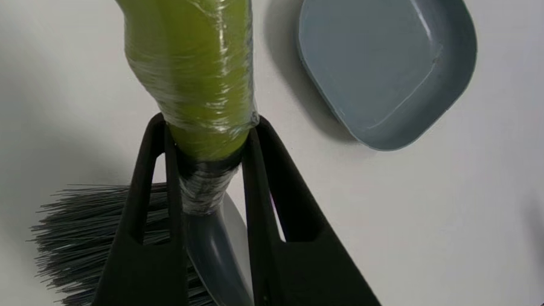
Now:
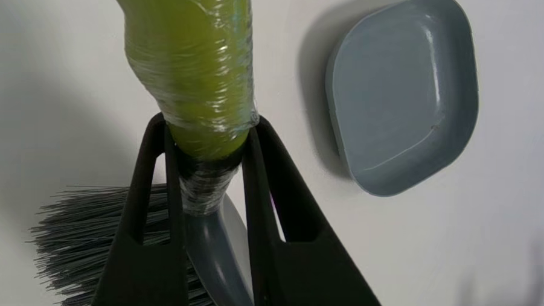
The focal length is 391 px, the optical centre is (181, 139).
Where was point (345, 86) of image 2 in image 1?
[321, 51]
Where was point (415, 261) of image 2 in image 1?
[459, 202]
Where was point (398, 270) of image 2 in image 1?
[443, 216]
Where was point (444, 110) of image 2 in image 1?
[439, 40]
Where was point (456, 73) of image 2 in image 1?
[438, 0]
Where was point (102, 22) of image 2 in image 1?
[62, 71]
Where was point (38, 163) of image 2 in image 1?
[43, 216]
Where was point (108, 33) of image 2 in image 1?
[70, 79]
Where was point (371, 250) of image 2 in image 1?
[405, 204]
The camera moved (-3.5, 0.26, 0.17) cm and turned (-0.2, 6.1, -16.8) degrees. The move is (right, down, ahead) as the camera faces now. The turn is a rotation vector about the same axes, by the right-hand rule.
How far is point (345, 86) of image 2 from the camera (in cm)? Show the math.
In image 1: (321, 51)
Lens distortion: small
Without the rotation = (321, 51) rotated by (0.2, -6.1, 16.8) degrees = (295, 89)
Disparity in x = 295 - 345 = -50 px
Pixels from centre = 295 - 181 = 114 px
Depth = (focal length * move right - pixels from centre * move ahead) / disparity = (391 * (-3.5) - 114 * 0.17) / (-50) = (-1368.5 - 19.38) / (-50) = -1387.88 / (-50) = 27.8 cm
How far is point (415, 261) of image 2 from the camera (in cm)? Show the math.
In image 1: (459, 202)
Lens distortion: small
Without the rotation = (459, 202) rotated by (0.2, -6.1, 16.8) degrees = (374, 264)
Disparity in x = 374 - 415 = -41 px
Pixels from centre = 374 - 181 = 193 px
Depth = (focal length * move right - pixels from centre * move ahead) / disparity = (391 * (-3.5) - 193 * 0.17) / (-41) = (-1368.5 - 32.81) / (-41) = -1401.31 / (-41) = 34.2 cm
